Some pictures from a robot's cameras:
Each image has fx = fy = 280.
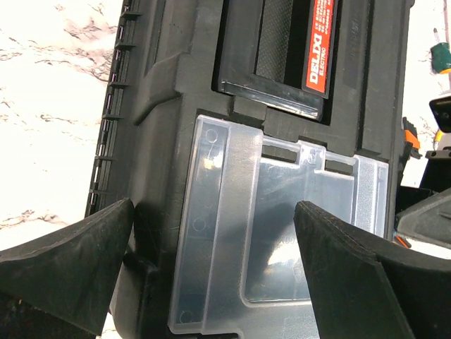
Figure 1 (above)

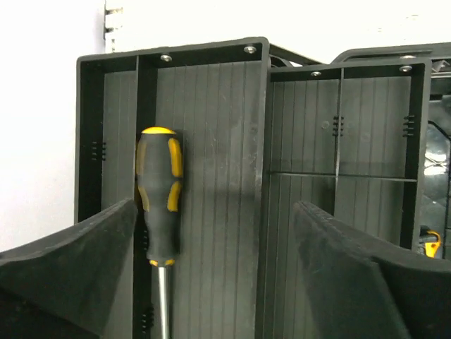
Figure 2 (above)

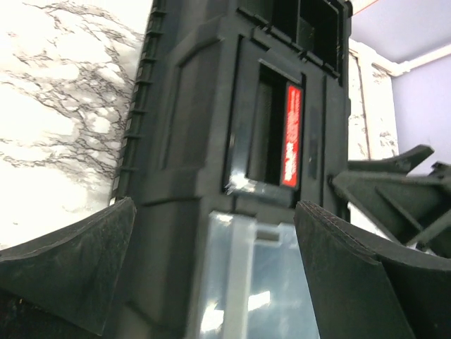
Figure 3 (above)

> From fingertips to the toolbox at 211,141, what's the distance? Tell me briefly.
5.2 centimeters, roughly.
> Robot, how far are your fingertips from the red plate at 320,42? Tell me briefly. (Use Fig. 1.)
The fingertips are 11.7 centimeters from the red plate at 320,42.
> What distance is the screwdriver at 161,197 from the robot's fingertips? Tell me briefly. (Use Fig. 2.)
6.5 centimeters, roughly.
